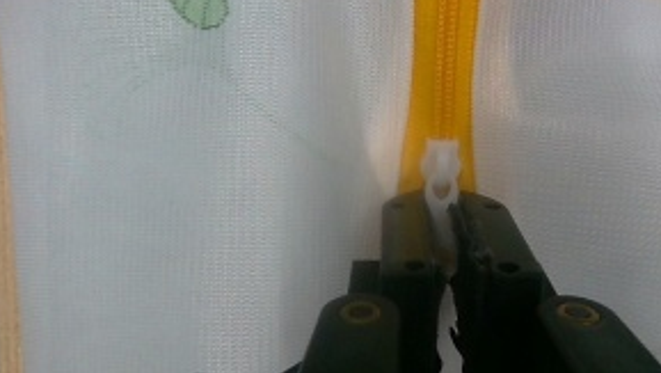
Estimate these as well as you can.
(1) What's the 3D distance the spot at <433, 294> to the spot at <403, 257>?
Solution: roughly 8 mm
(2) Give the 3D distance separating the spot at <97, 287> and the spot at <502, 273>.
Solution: roughly 102 mm
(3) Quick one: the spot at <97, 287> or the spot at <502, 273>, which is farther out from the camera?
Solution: the spot at <97, 287>
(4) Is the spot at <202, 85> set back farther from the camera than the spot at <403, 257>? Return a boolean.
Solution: true
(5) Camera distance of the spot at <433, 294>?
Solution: roughly 75 mm
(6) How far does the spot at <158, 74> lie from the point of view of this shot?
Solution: roughly 127 mm
